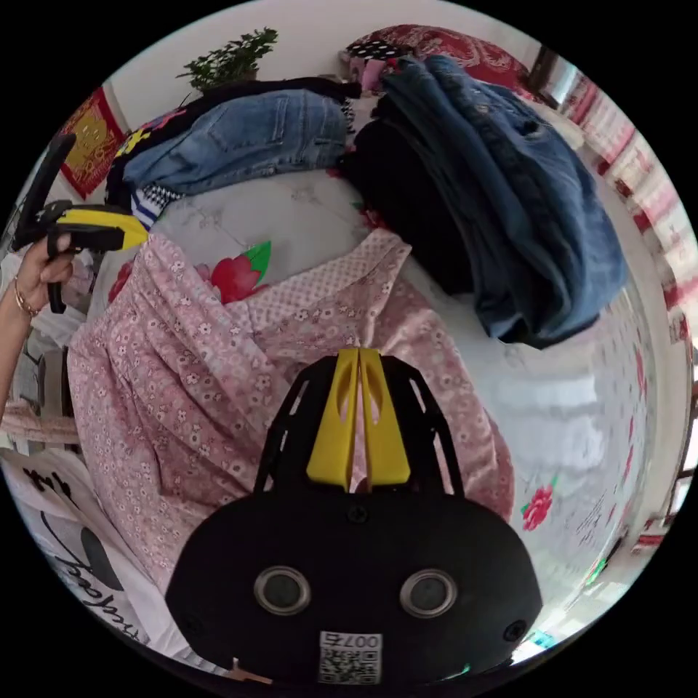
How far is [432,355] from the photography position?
18.7 cm

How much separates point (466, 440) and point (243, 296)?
0.266 meters

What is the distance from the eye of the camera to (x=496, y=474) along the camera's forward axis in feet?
0.537

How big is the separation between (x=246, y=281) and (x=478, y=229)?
0.727 feet

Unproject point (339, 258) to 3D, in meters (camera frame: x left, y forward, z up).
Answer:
(0.013, 0.206, 0.106)

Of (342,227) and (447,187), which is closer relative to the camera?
(447,187)

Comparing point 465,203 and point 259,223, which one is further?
point 259,223

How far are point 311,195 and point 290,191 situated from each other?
35mm

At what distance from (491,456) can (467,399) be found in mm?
69

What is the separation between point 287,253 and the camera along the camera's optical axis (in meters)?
0.207

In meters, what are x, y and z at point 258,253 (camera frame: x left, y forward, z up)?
(0.106, 0.202, 0.117)

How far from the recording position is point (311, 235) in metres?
0.214

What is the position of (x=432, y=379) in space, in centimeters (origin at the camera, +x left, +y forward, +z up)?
(-7.7, 18.5, -2.1)

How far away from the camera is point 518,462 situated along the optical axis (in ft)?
0.581

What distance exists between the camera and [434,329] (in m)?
0.190

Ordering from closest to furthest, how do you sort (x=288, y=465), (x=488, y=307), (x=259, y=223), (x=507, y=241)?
(x=288, y=465)
(x=507, y=241)
(x=488, y=307)
(x=259, y=223)

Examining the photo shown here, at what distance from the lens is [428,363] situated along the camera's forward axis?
0.613 ft

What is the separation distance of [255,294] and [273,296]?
0.063ft

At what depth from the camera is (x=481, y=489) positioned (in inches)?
6.38

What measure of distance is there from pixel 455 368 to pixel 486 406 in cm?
6.0

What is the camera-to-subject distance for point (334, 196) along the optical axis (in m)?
0.232

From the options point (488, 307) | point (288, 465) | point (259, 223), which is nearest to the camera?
point (288, 465)

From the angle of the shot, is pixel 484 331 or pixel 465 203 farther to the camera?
pixel 484 331
